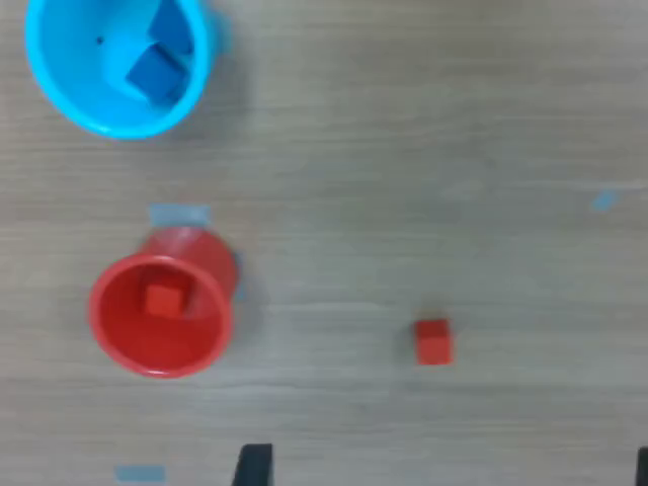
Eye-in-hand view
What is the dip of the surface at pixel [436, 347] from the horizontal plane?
2 degrees

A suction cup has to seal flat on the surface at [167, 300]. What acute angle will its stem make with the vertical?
5 degrees

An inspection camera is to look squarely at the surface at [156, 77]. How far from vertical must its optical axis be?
3 degrees

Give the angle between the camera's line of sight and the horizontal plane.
65 degrees

